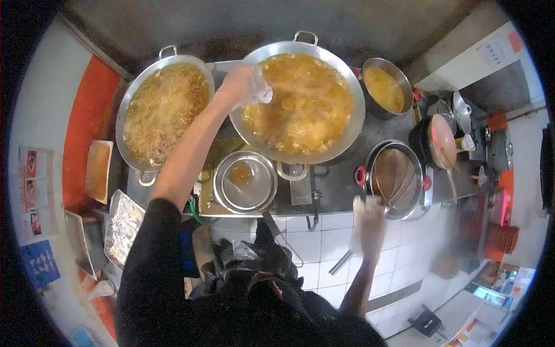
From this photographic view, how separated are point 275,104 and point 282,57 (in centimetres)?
21.6

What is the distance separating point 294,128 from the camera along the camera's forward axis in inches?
22.69

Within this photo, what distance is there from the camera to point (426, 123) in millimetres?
837

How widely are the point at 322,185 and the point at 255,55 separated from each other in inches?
24.26

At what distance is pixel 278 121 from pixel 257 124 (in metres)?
0.07

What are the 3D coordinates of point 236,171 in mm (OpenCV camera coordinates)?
(-196, 9, 747)

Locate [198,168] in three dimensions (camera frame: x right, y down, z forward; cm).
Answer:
(-15.4, -0.1, 30.4)

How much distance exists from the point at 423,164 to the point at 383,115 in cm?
38.4

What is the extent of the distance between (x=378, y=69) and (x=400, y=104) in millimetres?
242

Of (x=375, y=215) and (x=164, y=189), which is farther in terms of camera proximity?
(x=375, y=215)

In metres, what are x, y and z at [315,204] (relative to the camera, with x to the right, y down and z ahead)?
(0.144, 0.154, 0.759)

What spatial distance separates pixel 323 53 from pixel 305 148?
410 millimetres

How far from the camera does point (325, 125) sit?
0.59 m

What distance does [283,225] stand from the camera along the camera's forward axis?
55.27 inches

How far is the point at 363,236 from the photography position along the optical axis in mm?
391

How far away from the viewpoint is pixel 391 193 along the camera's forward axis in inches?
24.59

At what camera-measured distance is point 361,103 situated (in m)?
0.58

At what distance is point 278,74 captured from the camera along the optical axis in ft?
1.93

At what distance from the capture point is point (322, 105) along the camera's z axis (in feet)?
1.94
